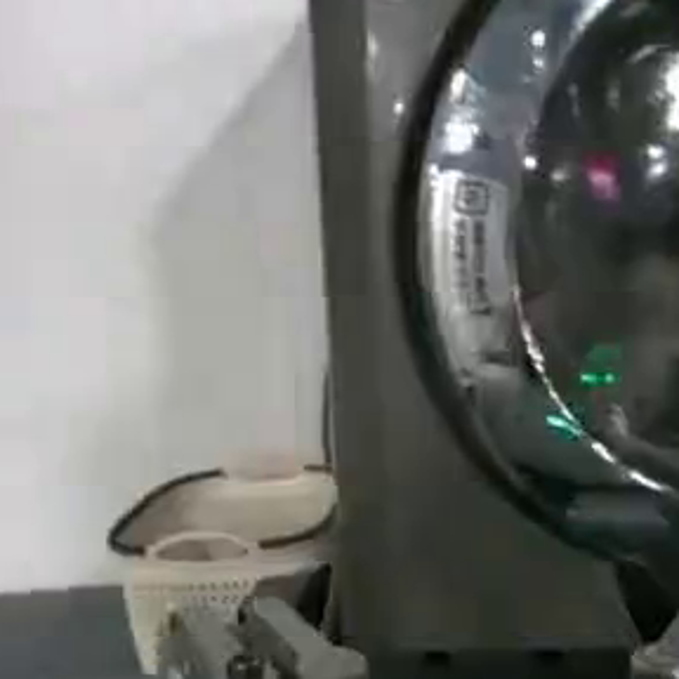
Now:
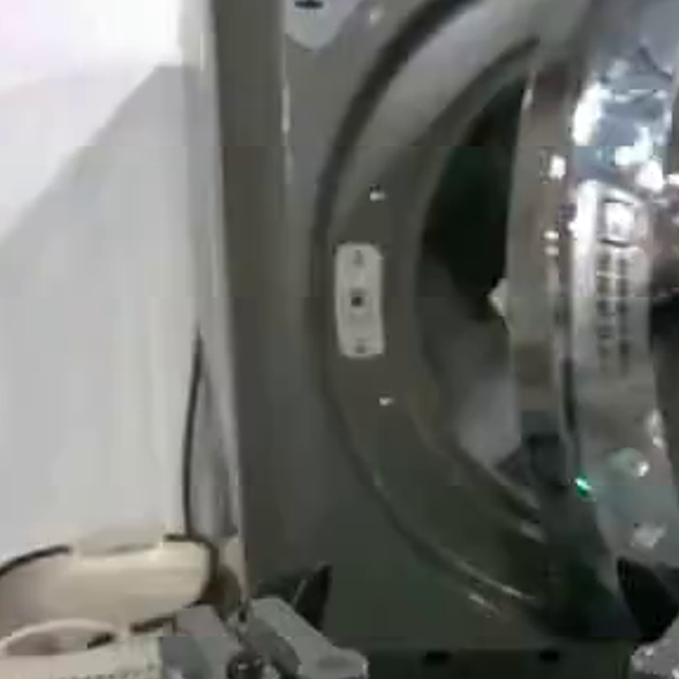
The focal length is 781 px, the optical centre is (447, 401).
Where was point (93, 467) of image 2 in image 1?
[246, 401]
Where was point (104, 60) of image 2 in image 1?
[257, 16]
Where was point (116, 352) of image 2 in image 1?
[267, 295]
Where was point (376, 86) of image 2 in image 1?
[458, 31]
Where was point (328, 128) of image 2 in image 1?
[412, 76]
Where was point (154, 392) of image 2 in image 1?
[300, 332]
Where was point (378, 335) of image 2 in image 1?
[460, 278]
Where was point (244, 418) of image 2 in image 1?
[335, 355]
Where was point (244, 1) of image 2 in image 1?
out of view
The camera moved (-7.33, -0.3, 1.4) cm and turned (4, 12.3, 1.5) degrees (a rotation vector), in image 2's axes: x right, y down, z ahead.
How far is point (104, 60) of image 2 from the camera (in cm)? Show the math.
In image 1: (257, 16)
Lens distortion: small
With the camera's turn undone = (257, 16) rotated by (-4, -12.3, -1.5) degrees = (66, 62)
Shift in x = 66 − 104 = -38 px
Pixels from centre = 66 − 447 = -381 px
Depth = (focal length × move right − pixels from centre × move ahead) ÷ shift = (781 × (-7.33) − (-381) × 1.4) ÷ (-38) = (-5724.73 − (-533.4)) ÷ (-38) = -5191.33 ÷ (-38) = 136.6 cm
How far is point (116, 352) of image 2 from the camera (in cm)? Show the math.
In image 1: (267, 295)
Lens distortion: small
With the camera's turn undone = (267, 295) rotated by (-4, -12.3, -1.5) degrees = (78, 352)
Shift in x = 78 − 116 = -38 px
Pixels from centre = 78 − 447 = -369 px
Depth = (focal length × move right − pixels from centre × move ahead) ÷ shift = (781 × (-7.33) − (-369) × 1.4) ÷ (-38) = (-5724.73 − (-516.6)) ÷ (-38) = -5208.13 ÷ (-38) = 137.1 cm
